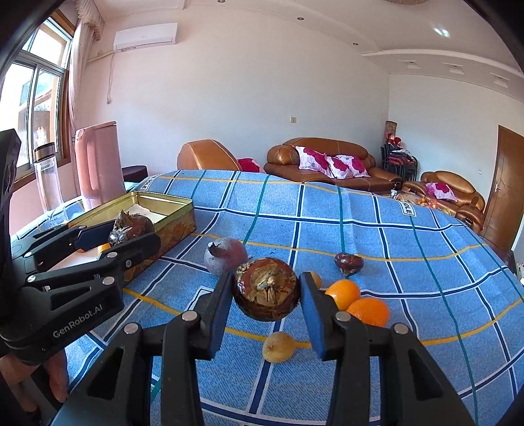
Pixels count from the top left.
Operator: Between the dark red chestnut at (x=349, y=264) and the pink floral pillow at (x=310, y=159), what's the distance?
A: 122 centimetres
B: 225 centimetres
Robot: B
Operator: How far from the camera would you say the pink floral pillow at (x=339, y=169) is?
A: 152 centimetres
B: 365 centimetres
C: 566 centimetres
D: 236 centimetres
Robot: D
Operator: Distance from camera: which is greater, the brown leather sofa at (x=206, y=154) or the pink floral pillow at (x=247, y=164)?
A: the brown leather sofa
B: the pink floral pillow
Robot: B
